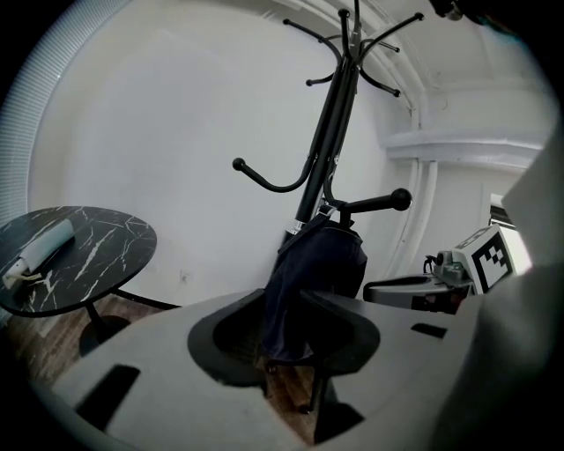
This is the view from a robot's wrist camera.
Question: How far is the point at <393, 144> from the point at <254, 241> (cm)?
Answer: Approx. 167.4 centimetres

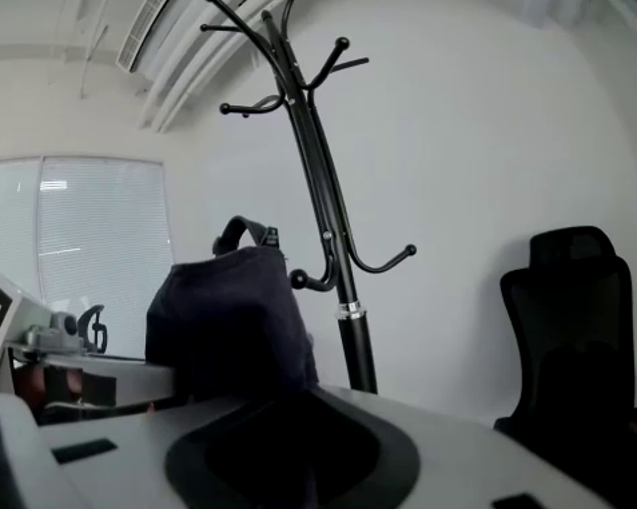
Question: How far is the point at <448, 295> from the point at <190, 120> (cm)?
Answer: Approx. 282.1 centimetres

